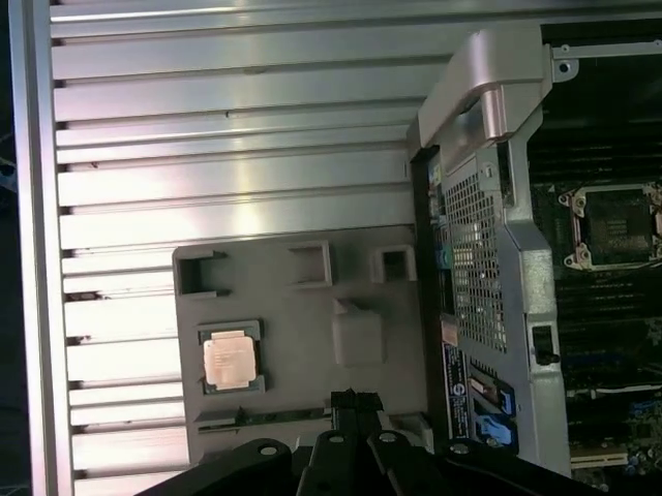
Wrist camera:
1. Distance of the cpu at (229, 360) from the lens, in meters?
Roughly 0.348 m.
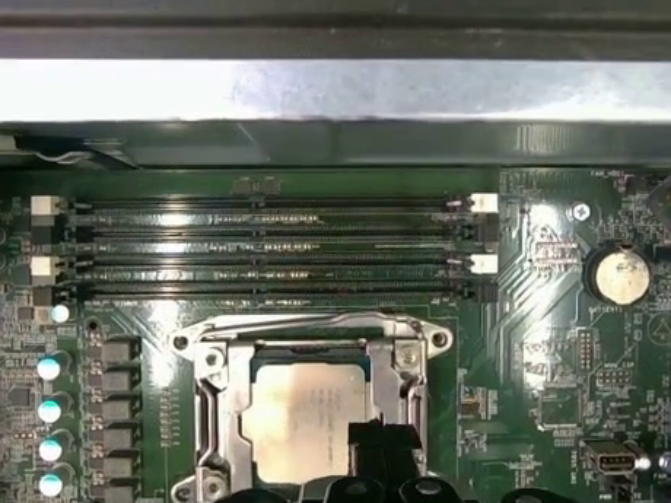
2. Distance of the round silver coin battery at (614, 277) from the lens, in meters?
Roughly 0.210 m.
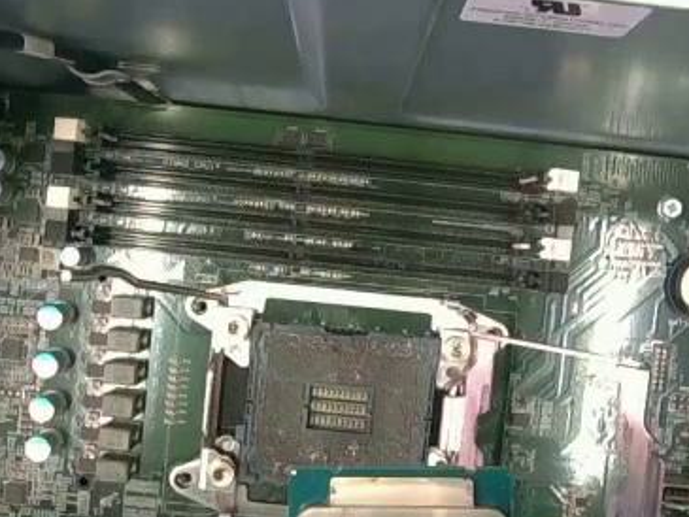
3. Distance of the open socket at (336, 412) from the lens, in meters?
Roughly 0.238 m.
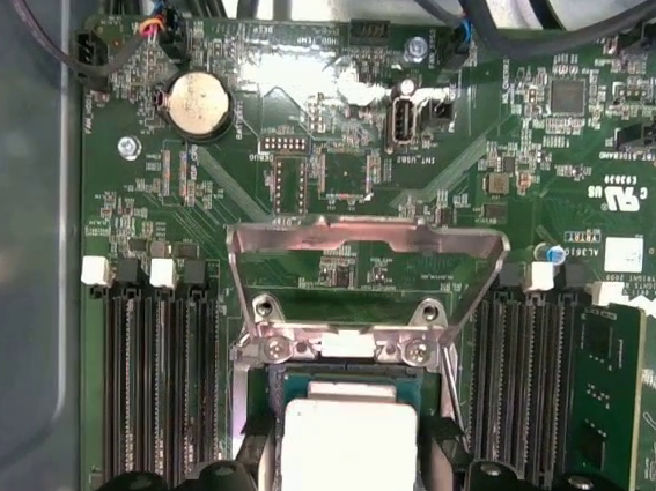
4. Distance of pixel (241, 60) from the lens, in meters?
Roughly 0.154 m.
